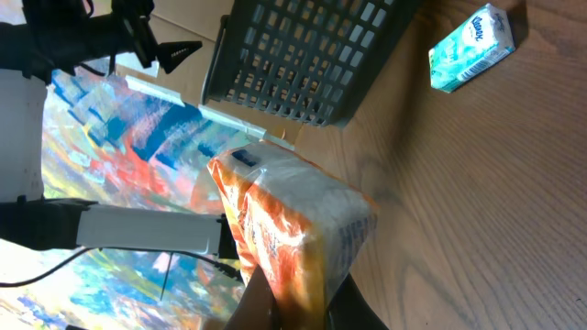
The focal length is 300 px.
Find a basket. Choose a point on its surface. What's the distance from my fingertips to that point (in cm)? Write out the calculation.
Where the fingertips would meet: at (290, 273), depth ≈ 9.5 cm
Basket: at (303, 50), depth ≈ 49.9 cm
Ahead = object depth - fingertip depth = 49.9 - 9.5 = 40.4 cm
Right of the fingertips ≈ 2.1 cm
Down from the fingertips ≈ -22.4 cm
Straight-line distance = √(ahead² + right² + down²) = √(40.4² + 2.1² + (-22.4)²) = 46.2 cm
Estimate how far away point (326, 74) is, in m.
0.527
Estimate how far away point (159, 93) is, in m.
0.936
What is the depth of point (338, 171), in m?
0.551
